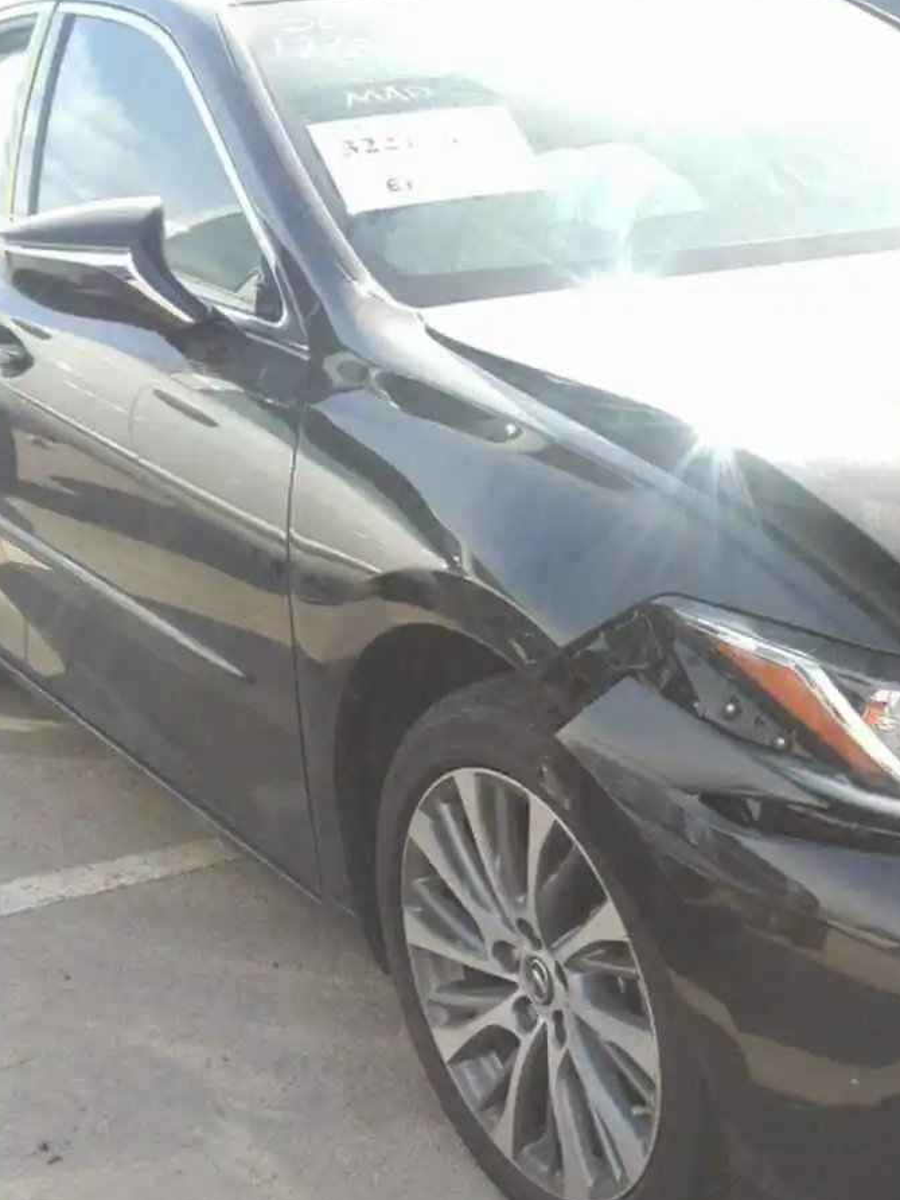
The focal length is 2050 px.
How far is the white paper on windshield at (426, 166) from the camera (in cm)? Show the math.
Edge pixels: (326, 169), (529, 143)
True span ≈ 31.6 cm
Span in pixels = sqrt((529 - 326)^2 + (169 - 143)^2) = 205 px
Distance from the camera = focal length * true span / span in pixels = 2050 * 31.6 / 205 = 316.0 cm
